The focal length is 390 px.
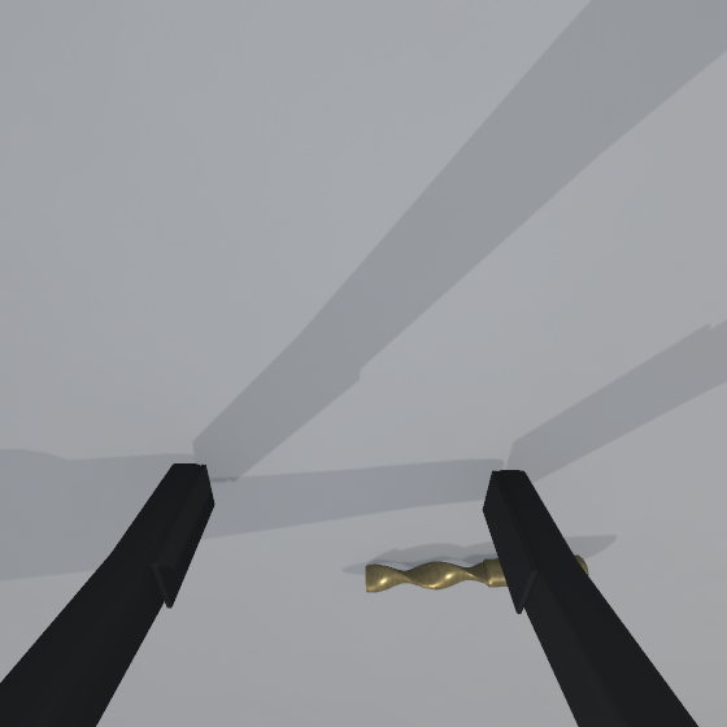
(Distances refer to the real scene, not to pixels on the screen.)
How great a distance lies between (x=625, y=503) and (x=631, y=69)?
0.407 feet

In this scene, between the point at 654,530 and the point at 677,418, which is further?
the point at 654,530

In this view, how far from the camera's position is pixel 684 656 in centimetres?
17.8

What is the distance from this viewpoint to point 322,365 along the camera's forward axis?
0.106 meters

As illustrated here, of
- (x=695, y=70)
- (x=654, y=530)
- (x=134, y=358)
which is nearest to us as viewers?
(x=695, y=70)

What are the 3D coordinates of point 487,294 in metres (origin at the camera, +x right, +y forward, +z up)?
(0.031, 0.097, 0.017)

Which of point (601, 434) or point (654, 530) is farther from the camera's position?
point (654, 530)

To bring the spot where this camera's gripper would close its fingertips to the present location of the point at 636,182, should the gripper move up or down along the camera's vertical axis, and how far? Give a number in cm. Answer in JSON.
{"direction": "up", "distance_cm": 7.8}

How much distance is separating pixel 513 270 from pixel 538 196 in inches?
0.66

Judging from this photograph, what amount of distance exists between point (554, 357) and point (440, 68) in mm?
73

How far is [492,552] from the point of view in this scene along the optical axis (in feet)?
0.470

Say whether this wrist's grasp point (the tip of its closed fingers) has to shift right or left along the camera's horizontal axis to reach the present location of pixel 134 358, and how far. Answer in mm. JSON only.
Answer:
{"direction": "left", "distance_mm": 57}

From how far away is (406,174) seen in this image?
85 mm

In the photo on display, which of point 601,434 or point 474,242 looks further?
point 601,434

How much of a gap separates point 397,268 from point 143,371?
74 mm

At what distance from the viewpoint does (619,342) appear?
0.104 metres

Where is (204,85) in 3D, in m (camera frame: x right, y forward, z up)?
(-0.031, 0.077, 0.055)

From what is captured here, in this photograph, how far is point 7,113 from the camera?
79 millimetres

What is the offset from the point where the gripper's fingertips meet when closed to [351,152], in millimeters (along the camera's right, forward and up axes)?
(2, -38, 83)

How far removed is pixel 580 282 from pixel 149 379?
0.381 ft

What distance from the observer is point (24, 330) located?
0.101 meters

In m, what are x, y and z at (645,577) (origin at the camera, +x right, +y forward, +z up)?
(0.109, 0.151, -0.083)

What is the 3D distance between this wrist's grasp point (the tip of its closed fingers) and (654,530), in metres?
0.111

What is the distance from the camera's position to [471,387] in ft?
0.361

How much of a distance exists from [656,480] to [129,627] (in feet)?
0.502

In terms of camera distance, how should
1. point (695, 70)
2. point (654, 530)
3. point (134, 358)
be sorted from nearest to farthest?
point (695, 70), point (134, 358), point (654, 530)

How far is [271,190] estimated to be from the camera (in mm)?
86
